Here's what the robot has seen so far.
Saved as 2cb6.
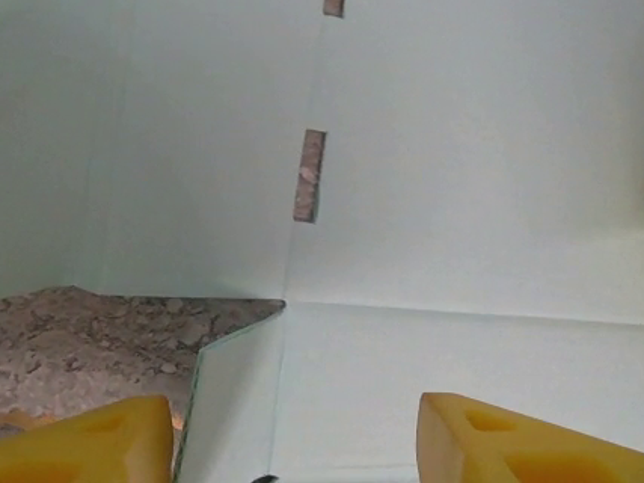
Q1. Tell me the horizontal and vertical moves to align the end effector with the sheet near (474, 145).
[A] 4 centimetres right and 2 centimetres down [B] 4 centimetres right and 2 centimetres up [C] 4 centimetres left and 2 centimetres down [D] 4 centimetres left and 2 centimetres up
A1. B

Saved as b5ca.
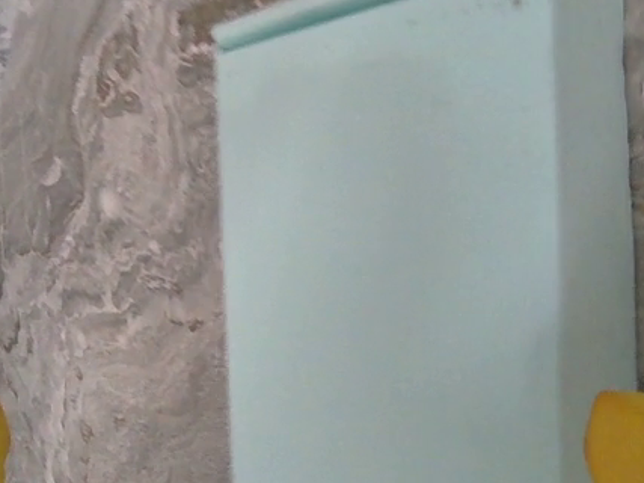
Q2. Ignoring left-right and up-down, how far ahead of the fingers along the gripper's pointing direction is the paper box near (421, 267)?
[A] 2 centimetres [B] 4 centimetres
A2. B

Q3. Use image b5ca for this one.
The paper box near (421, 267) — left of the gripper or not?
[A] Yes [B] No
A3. B

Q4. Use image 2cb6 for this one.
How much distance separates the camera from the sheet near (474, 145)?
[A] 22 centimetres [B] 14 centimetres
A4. B

